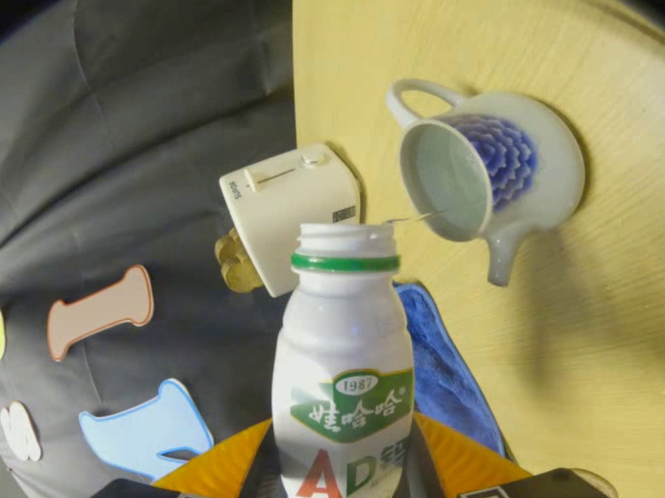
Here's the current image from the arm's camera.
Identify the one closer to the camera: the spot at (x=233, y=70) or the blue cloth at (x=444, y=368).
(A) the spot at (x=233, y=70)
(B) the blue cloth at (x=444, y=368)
B
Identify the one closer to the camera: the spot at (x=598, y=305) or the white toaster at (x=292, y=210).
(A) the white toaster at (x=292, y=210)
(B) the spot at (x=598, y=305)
B
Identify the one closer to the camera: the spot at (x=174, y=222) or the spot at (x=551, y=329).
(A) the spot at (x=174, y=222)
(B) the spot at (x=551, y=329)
B
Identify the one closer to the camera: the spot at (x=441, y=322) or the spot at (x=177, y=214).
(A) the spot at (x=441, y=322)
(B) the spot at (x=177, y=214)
A
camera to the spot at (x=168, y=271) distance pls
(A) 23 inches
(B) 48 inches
A
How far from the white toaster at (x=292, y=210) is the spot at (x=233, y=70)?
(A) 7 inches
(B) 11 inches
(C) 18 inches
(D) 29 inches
C
